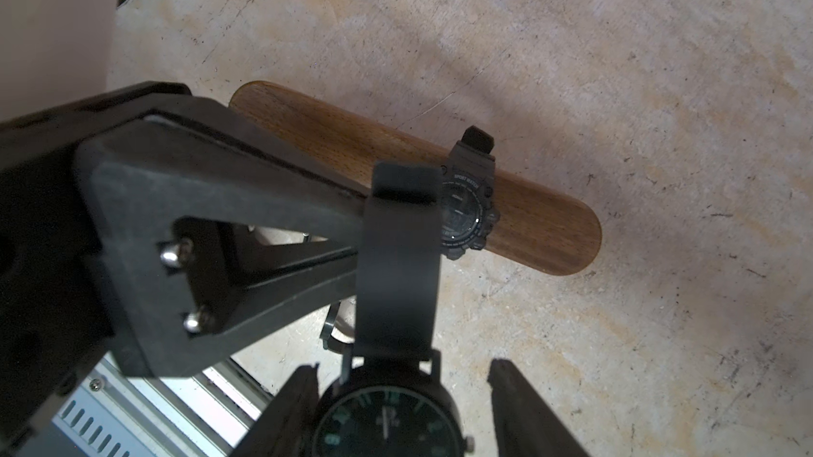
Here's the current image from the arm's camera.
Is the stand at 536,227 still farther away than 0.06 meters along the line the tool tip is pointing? yes
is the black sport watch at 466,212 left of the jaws no
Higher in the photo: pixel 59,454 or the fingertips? the fingertips
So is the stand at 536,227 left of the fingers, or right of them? right
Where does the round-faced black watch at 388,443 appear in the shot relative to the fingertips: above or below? below
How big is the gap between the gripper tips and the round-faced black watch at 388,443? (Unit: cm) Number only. 1.8
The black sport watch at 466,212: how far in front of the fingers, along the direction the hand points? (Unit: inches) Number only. 4.2
